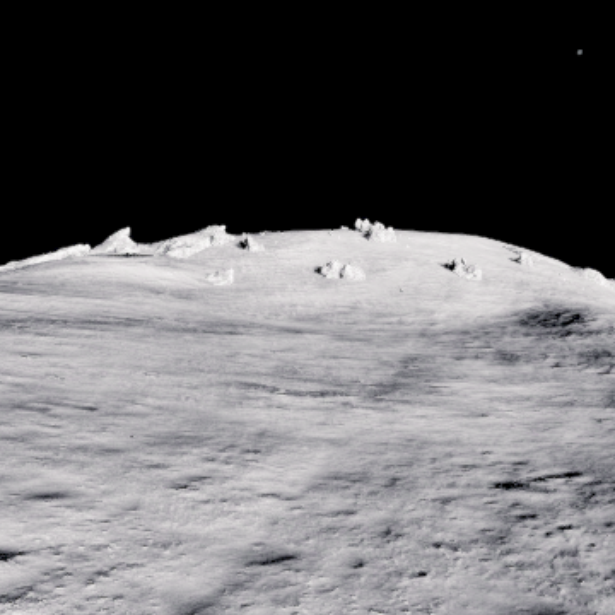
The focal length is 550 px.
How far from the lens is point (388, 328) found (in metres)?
58.0

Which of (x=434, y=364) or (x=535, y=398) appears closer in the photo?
(x=535, y=398)

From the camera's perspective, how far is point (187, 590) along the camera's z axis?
784cm

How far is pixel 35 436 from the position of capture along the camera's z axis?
502 inches

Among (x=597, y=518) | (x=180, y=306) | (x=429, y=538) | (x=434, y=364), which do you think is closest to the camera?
(x=429, y=538)

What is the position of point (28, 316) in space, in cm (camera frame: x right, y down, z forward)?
(-1496, 55, 3061)

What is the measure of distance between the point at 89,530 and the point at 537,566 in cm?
745

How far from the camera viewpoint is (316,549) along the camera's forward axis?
366 inches

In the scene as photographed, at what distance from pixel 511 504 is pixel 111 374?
44.6 feet

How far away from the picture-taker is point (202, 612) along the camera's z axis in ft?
24.2

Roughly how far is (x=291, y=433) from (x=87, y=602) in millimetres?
8729

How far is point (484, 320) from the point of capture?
69776 mm

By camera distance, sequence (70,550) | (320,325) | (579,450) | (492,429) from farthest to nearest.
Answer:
(320,325), (492,429), (579,450), (70,550)

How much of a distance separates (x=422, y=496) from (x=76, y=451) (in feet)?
25.0

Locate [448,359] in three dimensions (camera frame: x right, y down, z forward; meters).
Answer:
(9.18, 3.41, 34.71)

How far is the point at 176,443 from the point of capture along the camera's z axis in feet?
44.7

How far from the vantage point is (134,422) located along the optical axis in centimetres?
1467

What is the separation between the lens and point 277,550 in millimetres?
9155

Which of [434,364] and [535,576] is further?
[434,364]

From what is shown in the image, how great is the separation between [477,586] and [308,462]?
5856 mm

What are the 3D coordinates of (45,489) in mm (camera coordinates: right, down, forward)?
(-4715, 3318, 10311)

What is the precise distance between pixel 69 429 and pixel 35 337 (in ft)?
40.7
